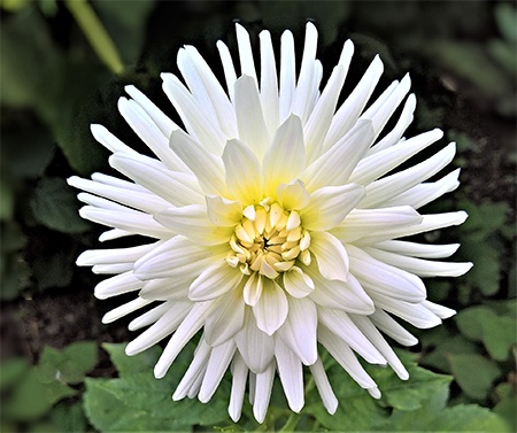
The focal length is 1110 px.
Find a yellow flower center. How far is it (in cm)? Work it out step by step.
Position in the image: (269, 240)
Edges: (226, 257), (307, 231)
Size in pixels = sqrt((307 - 226)^2 + (257 - 231)^2) = 85 px
Real size ≈ 3.1 cm
Distance = focal length * real size / size in pixels = 1110 * 3.1 / 85 = 40.5 cm
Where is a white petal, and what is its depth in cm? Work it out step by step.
Position in the image: (416, 227)
Edges: (340, 237), (467, 215)
Size in pixels = sqrt((467 - 340)^2 + (237 - 215)^2) = 129 px
Real size ≈ 4.9 cm
Distance = focal length * real size / size in pixels = 1110 * 4.9 / 129 = 42.2 cm
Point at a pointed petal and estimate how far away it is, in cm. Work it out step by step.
Position in the image: (251, 116)
Edges: (242, 76), (259, 157)
Size in pixels = sqrt((259 - 242)^2 + (157 - 76)^2) = 83 px
Real size ≈ 3.0 cm
Distance = focal length * real size / size in pixels = 1110 * 3.0 / 83 = 40.1 cm
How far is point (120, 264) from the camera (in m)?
0.424
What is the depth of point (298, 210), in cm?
41.1
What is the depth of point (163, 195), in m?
0.402
